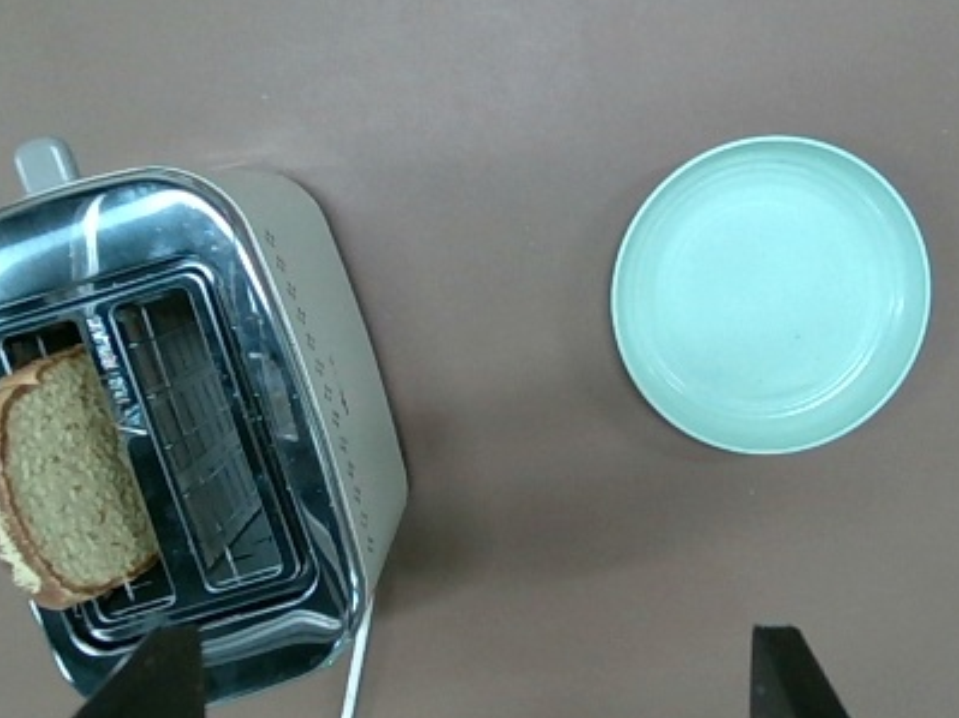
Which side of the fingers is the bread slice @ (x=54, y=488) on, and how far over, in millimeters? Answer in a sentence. Compared with the fingertips, the bread slice @ (x=54, y=488) sits off to the side by 196 mm left.
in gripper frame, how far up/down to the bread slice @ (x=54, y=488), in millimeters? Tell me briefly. Shift 41 mm down.
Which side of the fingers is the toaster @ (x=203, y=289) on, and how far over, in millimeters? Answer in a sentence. Compared with the fingertips, the toaster sits off to the side by 137 mm left.
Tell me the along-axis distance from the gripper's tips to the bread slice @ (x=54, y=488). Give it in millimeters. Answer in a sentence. In the gripper's forward direction, the gap from the tips to the bread slice @ (x=54, y=488) measures 226 mm.
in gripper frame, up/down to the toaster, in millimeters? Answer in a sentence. The vertical component of the toaster's offset from the gripper axis, in the wrist image, is 43 mm up.
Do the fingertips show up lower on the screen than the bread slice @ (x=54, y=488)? Yes.
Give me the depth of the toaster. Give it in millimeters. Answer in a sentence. Relative to the camera, the toaster sits at a depth of 408 mm.
